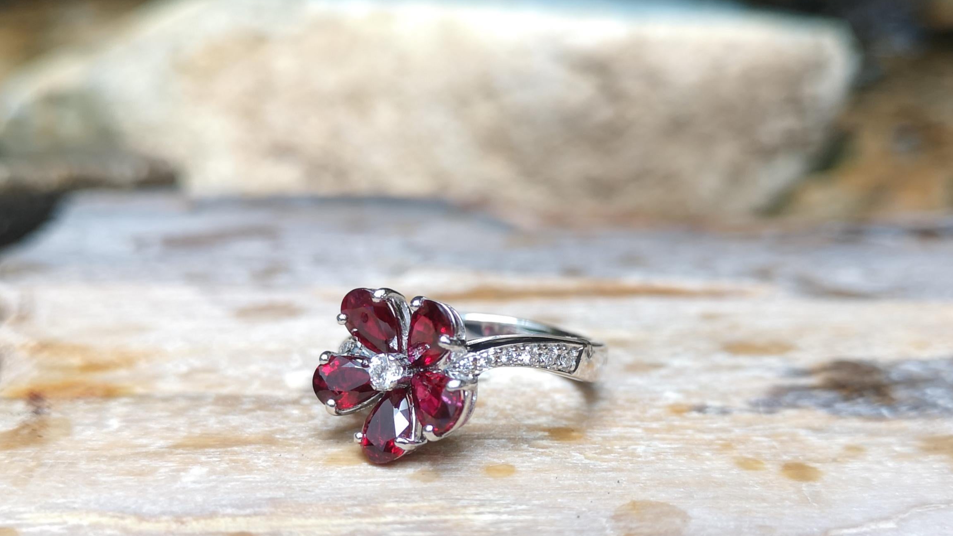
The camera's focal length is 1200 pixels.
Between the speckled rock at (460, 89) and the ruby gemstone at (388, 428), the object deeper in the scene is the speckled rock.
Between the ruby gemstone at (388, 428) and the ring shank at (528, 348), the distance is 0.5 inches.
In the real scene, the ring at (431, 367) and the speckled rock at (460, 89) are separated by 5.2 inches, point to point.
